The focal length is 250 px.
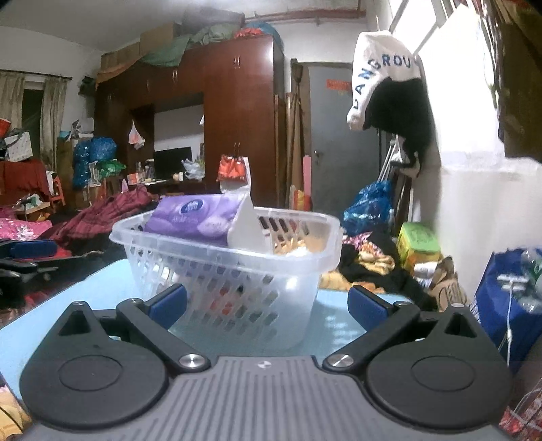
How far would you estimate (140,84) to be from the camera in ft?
8.459

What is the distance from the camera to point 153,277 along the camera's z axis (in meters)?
0.289

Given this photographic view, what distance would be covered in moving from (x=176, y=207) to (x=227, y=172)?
2.312 m

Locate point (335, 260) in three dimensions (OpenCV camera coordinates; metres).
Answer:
(0.064, 0.032, 0.233)

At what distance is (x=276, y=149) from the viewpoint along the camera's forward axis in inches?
96.23

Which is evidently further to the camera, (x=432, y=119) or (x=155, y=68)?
(x=155, y=68)

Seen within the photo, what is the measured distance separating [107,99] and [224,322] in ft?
12.650

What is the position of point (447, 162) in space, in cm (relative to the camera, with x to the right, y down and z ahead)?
(81.2, -28.8, 91.0)

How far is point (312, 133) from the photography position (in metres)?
2.562

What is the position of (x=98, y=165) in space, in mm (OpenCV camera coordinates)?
(-2157, -779, 2629)

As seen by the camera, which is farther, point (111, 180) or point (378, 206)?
point (111, 180)

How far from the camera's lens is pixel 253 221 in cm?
28.0

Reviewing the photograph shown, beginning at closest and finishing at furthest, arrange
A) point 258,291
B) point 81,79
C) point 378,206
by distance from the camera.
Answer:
1. point 258,291
2. point 378,206
3. point 81,79

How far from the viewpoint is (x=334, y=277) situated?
0.904m

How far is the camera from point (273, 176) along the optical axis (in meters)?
2.491

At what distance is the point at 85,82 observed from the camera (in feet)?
8.946

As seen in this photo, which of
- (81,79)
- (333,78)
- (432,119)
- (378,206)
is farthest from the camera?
(81,79)

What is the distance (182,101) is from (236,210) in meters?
3.087

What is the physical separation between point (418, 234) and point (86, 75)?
474.4 centimetres

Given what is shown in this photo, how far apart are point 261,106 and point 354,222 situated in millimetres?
1554

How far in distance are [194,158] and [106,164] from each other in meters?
1.176

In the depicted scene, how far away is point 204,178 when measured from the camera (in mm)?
2684

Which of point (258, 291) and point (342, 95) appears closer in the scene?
point (258, 291)
